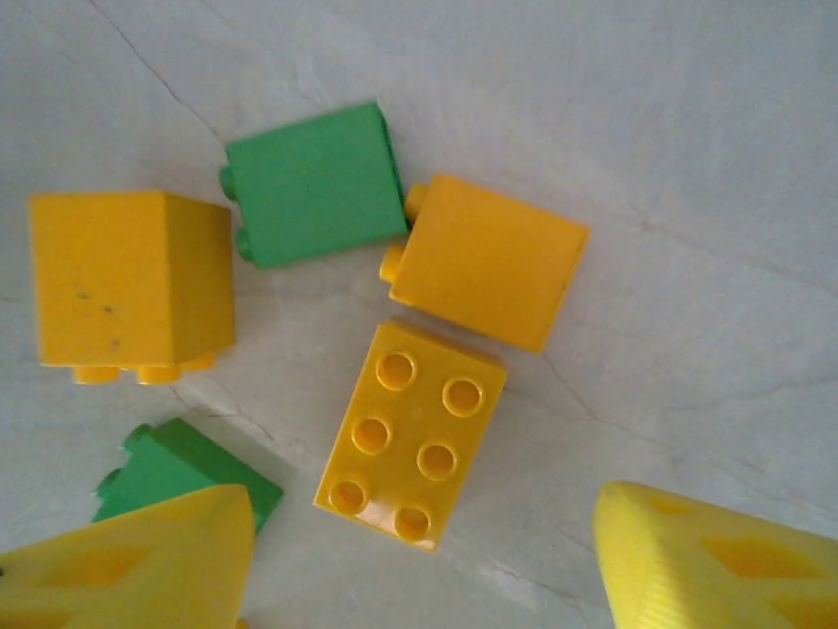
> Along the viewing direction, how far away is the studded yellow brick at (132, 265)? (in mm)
Close to 111 millimetres.
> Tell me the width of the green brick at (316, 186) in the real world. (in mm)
Best guess: 39 millimetres.
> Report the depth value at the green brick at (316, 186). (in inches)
About 4.8 inches from the camera.
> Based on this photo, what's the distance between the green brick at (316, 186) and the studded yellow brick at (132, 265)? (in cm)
approx 4.4 centimetres
